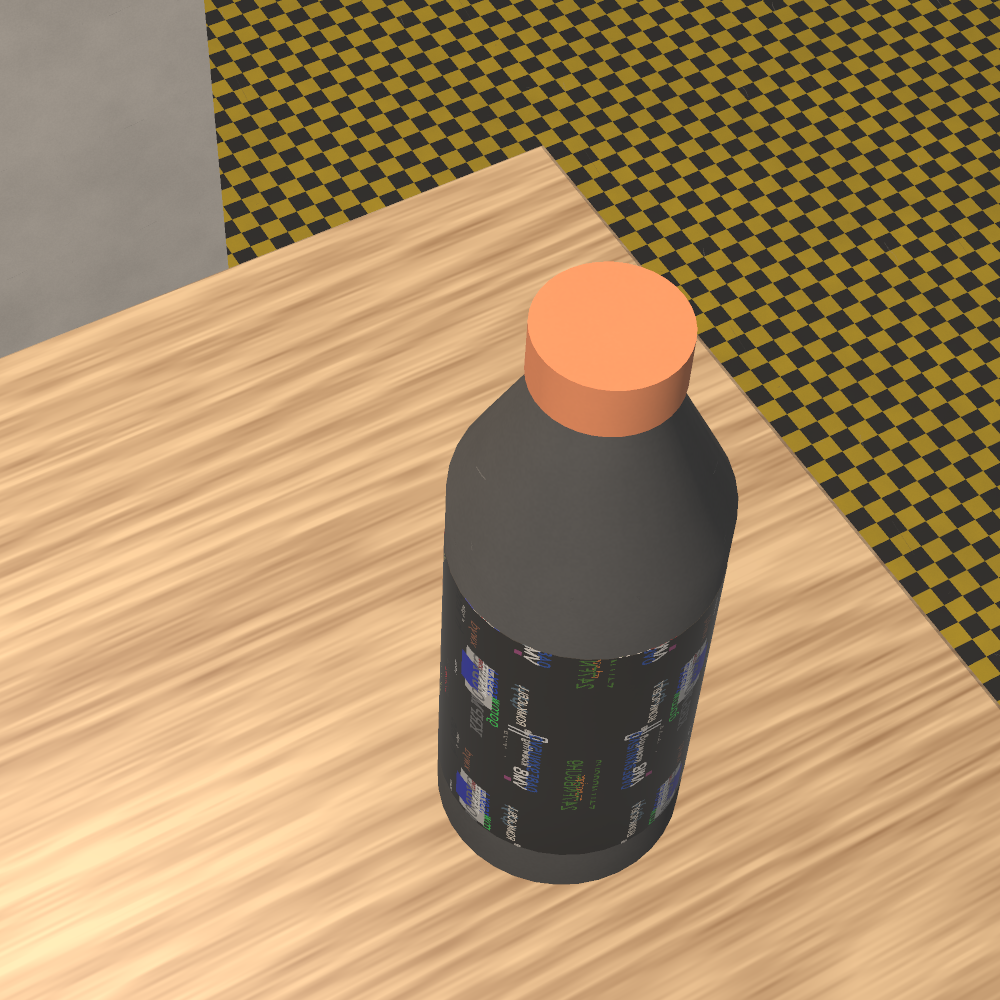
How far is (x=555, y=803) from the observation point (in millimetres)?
471

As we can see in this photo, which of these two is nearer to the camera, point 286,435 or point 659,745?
point 659,745

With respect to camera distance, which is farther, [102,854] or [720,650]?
[720,650]

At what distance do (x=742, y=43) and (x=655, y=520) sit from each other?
1338 mm

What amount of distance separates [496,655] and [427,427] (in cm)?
15.4

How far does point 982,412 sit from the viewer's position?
1.48 m

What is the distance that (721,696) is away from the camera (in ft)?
1.75

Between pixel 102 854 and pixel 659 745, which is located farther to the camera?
pixel 102 854

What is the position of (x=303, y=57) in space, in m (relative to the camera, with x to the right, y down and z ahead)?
(-0.148, -0.333, 1.658)

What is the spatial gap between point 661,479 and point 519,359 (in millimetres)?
197

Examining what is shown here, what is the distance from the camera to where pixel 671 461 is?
402 millimetres

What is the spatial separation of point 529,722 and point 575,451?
7.5 cm

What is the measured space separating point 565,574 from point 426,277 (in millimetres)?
218

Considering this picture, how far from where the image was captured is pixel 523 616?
0.42 meters

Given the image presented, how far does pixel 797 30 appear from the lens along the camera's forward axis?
1.70 m

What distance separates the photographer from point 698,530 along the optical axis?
1.353 ft

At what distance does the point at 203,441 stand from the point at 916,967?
22.3 centimetres

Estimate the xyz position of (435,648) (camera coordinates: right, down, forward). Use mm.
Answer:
(-16, 36, 539)

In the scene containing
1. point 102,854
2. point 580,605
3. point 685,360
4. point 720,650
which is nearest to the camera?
point 685,360

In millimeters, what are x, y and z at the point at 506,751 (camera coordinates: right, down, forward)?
(1, 53, 461)

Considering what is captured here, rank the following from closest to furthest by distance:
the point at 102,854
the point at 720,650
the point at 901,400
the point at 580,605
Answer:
the point at 580,605
the point at 102,854
the point at 720,650
the point at 901,400

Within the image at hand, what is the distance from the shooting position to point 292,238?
1549mm

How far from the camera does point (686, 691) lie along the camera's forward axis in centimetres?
45.4
